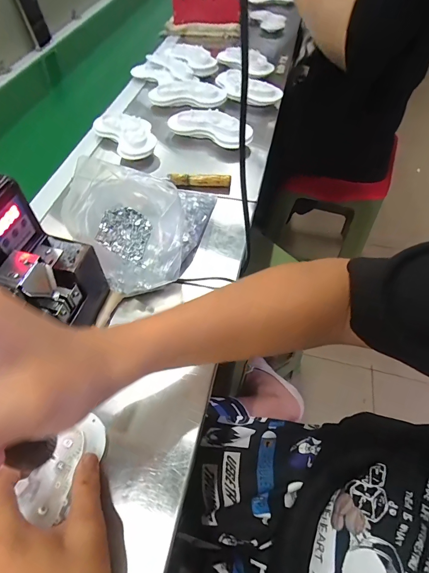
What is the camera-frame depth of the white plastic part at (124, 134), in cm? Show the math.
Edges: (97, 136), (155, 136)
Physical size across the line of sight ≈ 10.0 cm
Size in the image = 155 − 97 = 58 px
Focal length ≈ 310 px
Depth = focal length × physical size ÷ size in the image = 310 × 10.0 ÷ 58 = 53.4 cm
